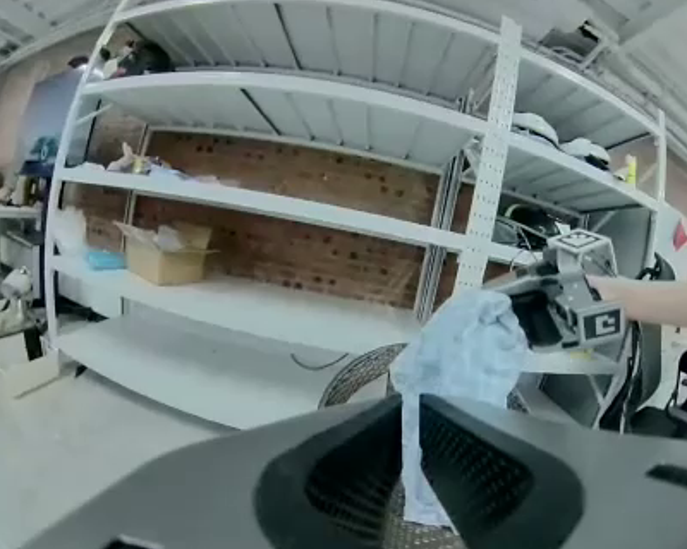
Question: Looking from the camera, how much further away is point (461, 141) than point (481, 189)?
1. 28.8 centimeters
2. 62.0 centimeters
3. 13.4 centimeters
4. 133.6 centimeters
Answer: 3

Question: Less than 30 centimeters from the camera: is that where point (507, 136) is?
1. No
2. Yes
Answer: 1

Question: Camera distance of point (256, 144)?
1. 72.9 centimeters
2. 17.6 centimeters
3. 148.4 centimeters
4. 35.8 centimeters
Answer: 3

